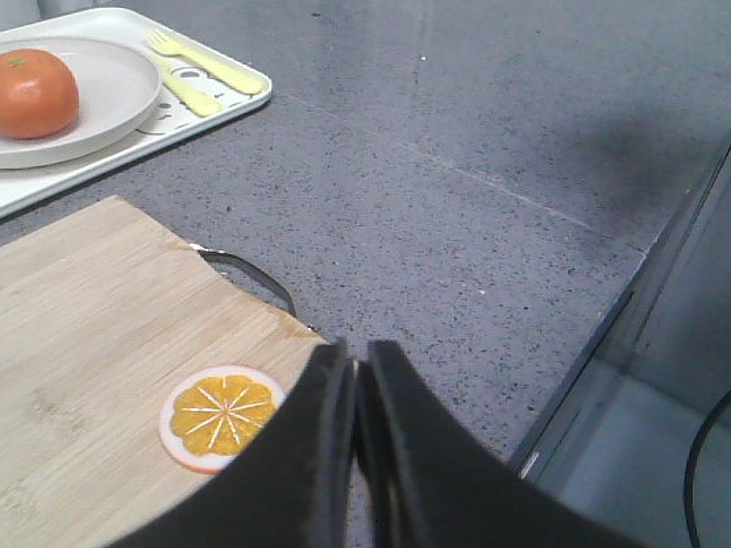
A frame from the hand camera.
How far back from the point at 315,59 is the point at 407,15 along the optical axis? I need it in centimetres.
10.7 centimetres
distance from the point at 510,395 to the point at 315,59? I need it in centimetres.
42.4 centimetres
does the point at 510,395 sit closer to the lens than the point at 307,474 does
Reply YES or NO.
NO
